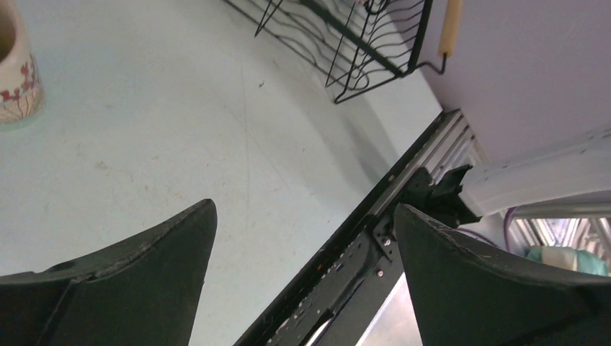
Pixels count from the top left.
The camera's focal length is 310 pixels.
Q1. In image terms, is the tan mug left of the end effector? Yes or no?
A1. Yes

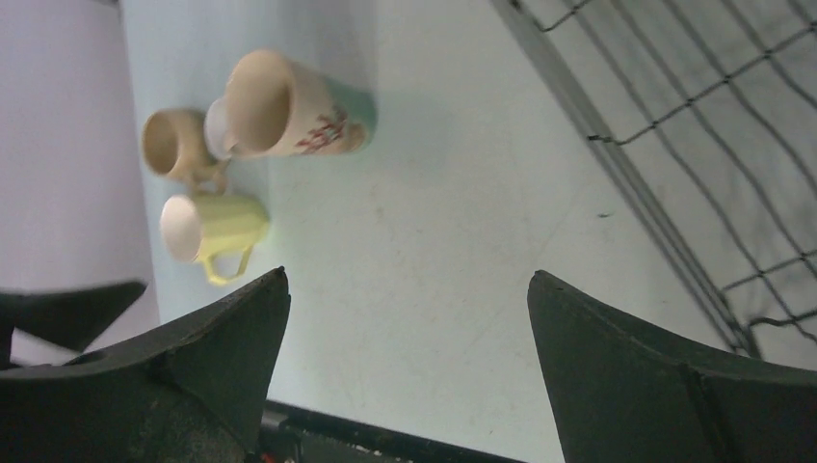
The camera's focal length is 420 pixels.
Q2. In image terms, is the pale yellow cup at (214, 226) left of the end effector? Yes or no?
A2. Yes

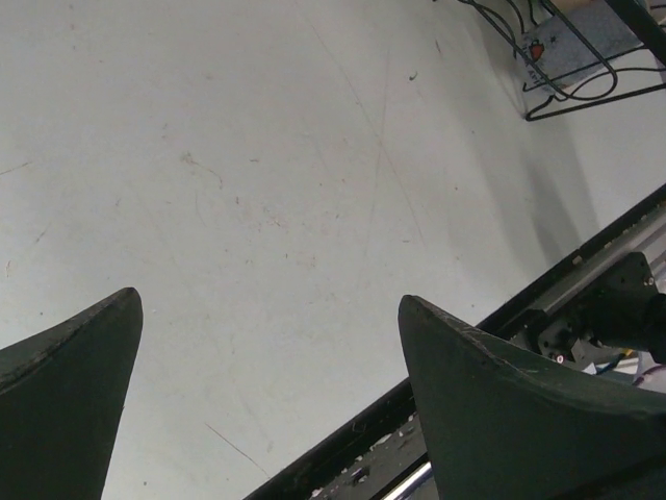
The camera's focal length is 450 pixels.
Q3. In image terms, is the dish rack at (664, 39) left of the end effector? Yes or no?
A3. No

